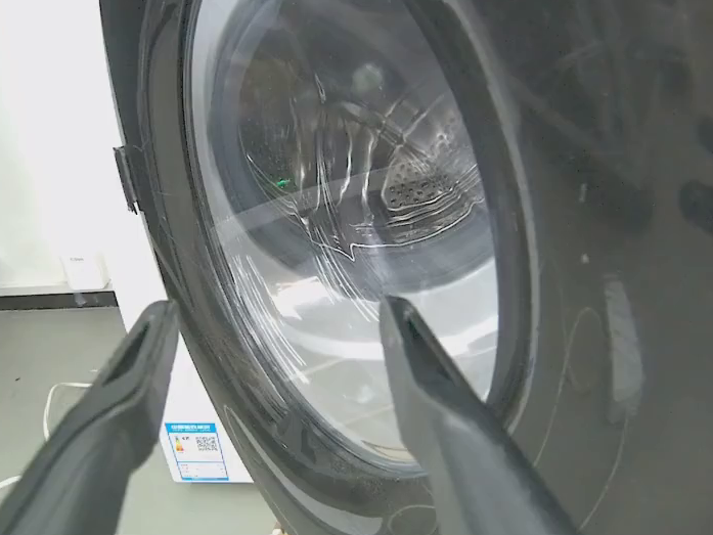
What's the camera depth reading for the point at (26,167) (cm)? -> About 99.0 cm.
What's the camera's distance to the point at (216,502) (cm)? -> About 65.1 cm.
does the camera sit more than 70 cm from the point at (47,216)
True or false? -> True.
